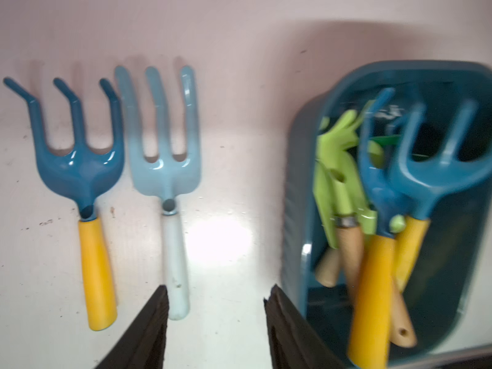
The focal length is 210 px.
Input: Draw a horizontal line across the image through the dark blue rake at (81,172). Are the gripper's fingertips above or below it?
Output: below
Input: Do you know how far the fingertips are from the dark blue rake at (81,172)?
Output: approximately 154 mm
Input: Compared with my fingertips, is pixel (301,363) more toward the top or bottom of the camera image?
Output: bottom
